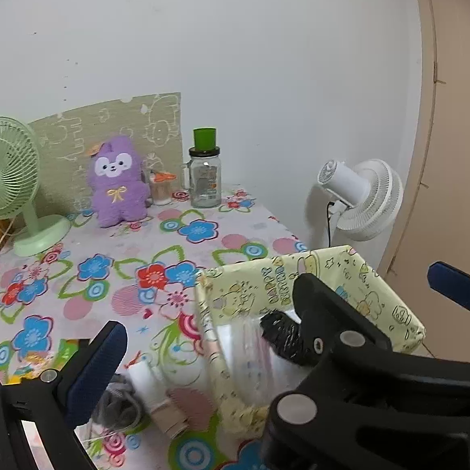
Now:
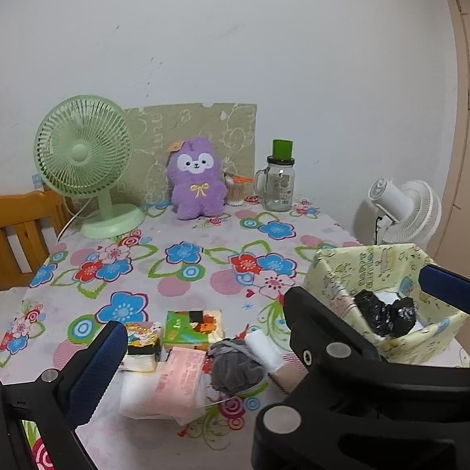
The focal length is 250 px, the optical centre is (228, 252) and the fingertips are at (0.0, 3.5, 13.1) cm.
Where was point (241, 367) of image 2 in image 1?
[111, 408]
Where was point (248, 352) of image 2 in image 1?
[119, 391]
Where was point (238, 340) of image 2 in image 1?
[119, 374]
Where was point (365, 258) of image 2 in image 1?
[271, 273]
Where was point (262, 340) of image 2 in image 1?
[143, 374]
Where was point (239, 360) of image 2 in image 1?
[109, 400]
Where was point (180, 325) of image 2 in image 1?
[68, 355]
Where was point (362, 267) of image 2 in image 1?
[269, 283]
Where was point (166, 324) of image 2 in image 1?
[57, 354]
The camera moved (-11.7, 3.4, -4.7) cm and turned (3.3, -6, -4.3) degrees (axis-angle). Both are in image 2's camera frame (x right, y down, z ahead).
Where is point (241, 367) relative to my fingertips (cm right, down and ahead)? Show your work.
Match in image 1: (111, 408)
Lens distortion: too large to triangulate
Depth by eye ≈ 23.5 cm
Right of the camera ≈ 1.3 cm
Down from the camera ≈ 11.7 cm
Offset = (right, down, depth) − fingertips = (1.3, 11.7, 23.5) − (0.0, 3.5, 13.1) = (1.3, 8.2, 10.4) cm
Between the fingers? no
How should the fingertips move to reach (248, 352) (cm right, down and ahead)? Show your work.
Match in image 1: (119, 391)
Lens distortion: too large to triangulate
Depth by eye ≈ 25.4 cm
Right of the camera ≈ 2.2 cm
Down from the camera ≈ 10.8 cm
Offset = (right, down, depth) − fingertips = (2.2, 10.8, 25.4) − (0.0, 3.5, 13.1) = (2.2, 7.3, 12.3) cm
Between the fingers? no
